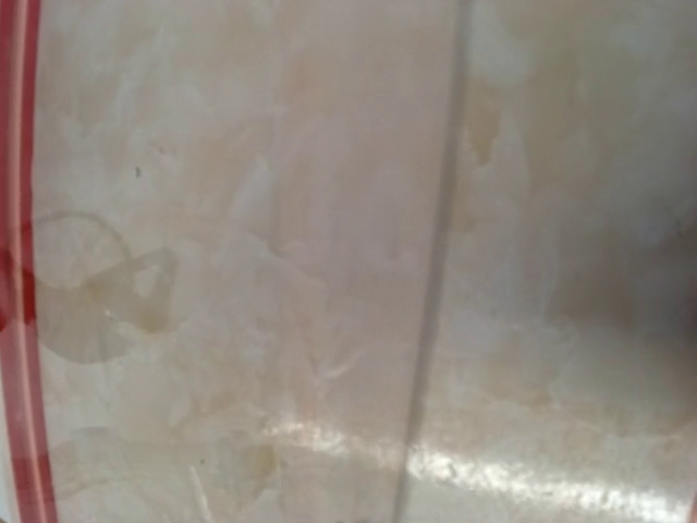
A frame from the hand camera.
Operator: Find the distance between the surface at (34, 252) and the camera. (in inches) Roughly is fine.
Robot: 10
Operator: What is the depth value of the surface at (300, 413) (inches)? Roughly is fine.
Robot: 7
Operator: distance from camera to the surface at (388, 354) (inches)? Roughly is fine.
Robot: 6
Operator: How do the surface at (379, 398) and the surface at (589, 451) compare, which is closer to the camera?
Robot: surface at (589, 451)
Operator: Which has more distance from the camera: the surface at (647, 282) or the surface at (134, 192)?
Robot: surface at (134, 192)
